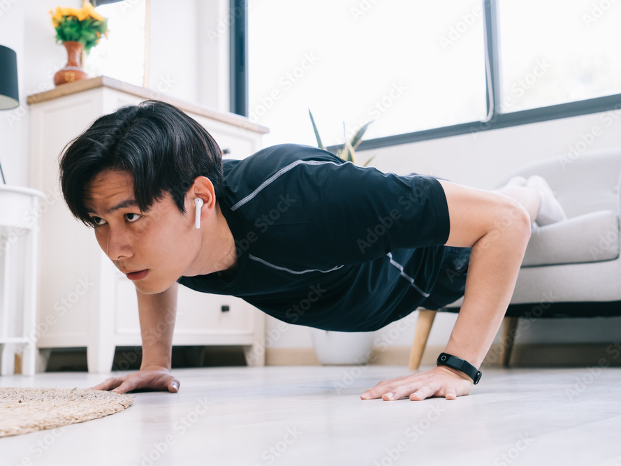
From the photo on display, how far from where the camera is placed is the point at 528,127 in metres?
2.65

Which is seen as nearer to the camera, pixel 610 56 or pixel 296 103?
pixel 610 56

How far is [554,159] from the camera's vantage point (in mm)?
2427

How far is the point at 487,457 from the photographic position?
1.69 ft

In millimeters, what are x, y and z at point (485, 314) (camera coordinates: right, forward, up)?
(300, 1067, -140)

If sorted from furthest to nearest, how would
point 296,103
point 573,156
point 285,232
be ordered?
point 296,103
point 573,156
point 285,232

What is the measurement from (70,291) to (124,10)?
1732 mm

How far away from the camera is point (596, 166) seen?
2315 millimetres

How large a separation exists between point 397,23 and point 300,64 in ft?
2.19

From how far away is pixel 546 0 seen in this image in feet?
8.96

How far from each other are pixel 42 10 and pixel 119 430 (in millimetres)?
2757

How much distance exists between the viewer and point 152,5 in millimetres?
3541

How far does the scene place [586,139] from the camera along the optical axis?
251cm

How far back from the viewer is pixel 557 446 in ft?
1.82

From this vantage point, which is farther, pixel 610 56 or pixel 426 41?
pixel 426 41

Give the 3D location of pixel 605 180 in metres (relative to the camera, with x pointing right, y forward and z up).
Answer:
(1.08, 2.29, 0.19)

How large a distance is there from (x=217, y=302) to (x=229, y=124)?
844 millimetres

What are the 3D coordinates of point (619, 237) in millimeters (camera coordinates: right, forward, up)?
(876, 1765, -14)

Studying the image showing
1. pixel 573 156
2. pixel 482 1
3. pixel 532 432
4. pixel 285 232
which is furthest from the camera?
pixel 482 1

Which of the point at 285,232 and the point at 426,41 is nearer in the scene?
the point at 285,232

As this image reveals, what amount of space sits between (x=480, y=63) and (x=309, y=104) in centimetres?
102

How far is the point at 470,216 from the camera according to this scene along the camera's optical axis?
1.01 metres

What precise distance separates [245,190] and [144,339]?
0.51 meters
